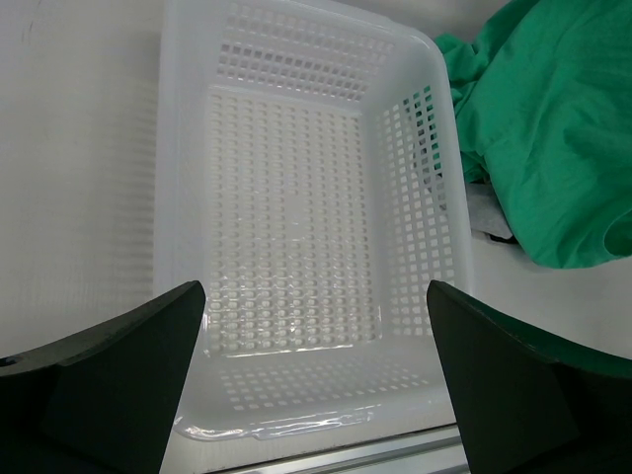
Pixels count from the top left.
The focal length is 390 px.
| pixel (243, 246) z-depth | 37.2 cm |
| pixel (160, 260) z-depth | 24.7 cm |
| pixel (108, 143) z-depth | 34.5 cm |
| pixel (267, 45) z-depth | 36.4 cm |
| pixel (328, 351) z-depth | 38.7 cm |
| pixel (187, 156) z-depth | 35.6 cm |
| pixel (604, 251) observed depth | 45.4 cm |
